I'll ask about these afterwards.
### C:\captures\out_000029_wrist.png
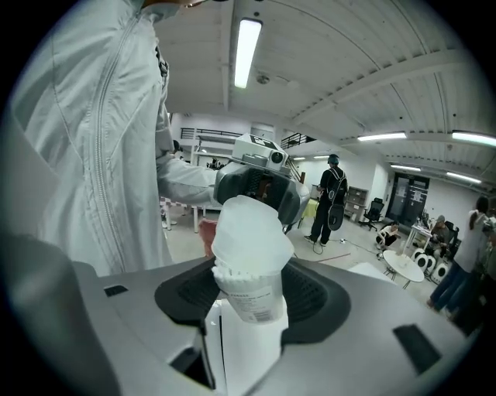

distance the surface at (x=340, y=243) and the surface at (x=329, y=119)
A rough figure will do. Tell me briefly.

That's roughly 3.3 m.

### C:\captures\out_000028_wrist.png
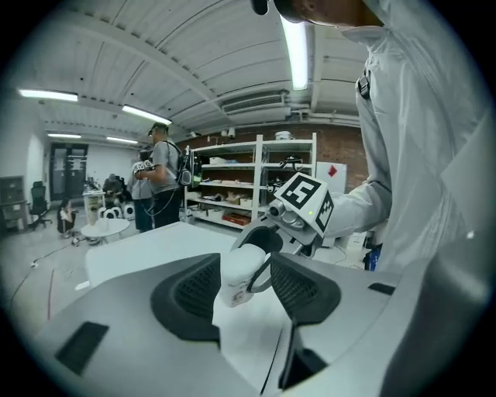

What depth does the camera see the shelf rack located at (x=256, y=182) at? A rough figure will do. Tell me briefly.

The shelf rack located at (x=256, y=182) sits about 2.3 m away.

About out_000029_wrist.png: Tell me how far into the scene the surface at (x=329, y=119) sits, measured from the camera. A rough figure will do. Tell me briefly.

Somewhere near 2.6 m.

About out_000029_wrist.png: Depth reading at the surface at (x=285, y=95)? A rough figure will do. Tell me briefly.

Roughly 2.1 m from the viewpoint.

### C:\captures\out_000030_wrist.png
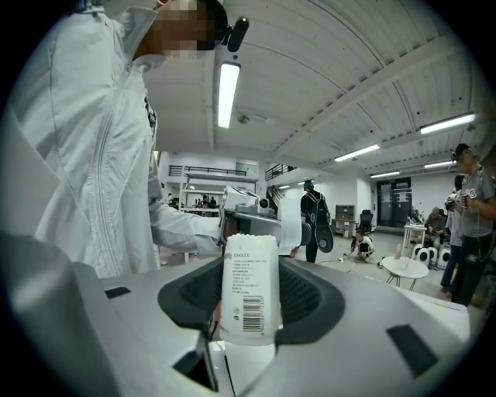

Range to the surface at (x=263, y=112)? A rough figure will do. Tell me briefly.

About 2.1 m from the camera.

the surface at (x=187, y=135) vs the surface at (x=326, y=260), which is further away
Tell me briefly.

The surface at (x=187, y=135) is farther.

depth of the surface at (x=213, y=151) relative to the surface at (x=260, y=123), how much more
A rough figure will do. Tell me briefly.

About 1.1 m further away.

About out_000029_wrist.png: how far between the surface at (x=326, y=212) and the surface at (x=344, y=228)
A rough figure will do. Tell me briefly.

About 1.9 m, straight-line.

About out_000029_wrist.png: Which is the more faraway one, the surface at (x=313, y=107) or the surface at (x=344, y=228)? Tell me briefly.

the surface at (x=344, y=228)

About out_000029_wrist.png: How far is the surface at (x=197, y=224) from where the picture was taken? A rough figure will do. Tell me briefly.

I'd estimate 2.1 m.

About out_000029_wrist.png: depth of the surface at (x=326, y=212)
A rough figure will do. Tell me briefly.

Maybe 2.1 m.

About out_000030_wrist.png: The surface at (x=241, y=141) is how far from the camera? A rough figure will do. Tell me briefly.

That's 3.3 m.

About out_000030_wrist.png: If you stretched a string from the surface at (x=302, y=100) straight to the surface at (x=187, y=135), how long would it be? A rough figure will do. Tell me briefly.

Around 3.0 m, point to point.

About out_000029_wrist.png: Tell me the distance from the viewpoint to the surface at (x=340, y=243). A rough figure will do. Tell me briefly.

2.2 m from the camera.

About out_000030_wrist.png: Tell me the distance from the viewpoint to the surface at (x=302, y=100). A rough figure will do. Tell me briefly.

The surface at (x=302, y=100) sits about 1.6 m away.

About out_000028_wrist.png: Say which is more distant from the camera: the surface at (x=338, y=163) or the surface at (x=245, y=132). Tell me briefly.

The surface at (x=245, y=132) is farther.

